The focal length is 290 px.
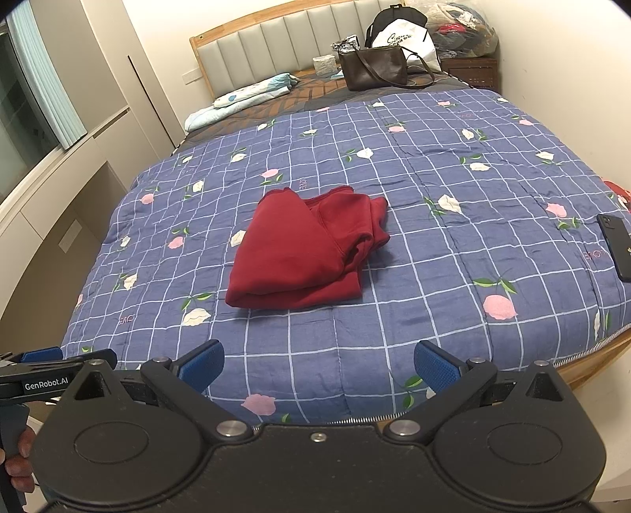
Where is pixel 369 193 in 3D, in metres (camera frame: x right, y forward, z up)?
(0.101, 0.583, 0.162)

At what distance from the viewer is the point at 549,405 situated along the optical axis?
0.052 m

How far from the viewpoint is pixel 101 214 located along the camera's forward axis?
4.916 feet

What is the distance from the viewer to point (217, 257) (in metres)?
0.574

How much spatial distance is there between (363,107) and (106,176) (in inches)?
56.73

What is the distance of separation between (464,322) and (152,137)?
216.9cm

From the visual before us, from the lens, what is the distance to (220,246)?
597 millimetres

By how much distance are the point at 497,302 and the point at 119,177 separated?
182.8 cm

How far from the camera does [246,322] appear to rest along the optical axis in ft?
1.475

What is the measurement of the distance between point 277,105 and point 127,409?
4.844 feet

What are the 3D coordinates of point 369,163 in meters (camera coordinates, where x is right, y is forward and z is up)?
(0.118, 0.660, 0.258)

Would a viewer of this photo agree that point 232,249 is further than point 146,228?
No

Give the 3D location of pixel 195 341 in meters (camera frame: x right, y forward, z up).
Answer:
(-0.206, 0.449, -0.114)

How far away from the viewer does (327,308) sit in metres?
0.430

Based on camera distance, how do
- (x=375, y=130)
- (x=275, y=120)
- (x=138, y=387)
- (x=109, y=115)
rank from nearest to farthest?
(x=138, y=387), (x=375, y=130), (x=275, y=120), (x=109, y=115)

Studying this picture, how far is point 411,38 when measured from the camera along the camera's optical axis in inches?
43.25

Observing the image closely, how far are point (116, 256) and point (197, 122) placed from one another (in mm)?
1024

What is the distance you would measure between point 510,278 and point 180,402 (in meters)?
0.442

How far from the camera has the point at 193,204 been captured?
76.3cm

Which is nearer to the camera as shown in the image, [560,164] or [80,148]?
[560,164]

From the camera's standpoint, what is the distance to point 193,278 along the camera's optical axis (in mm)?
554

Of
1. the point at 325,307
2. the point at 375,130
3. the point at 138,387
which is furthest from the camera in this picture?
the point at 375,130
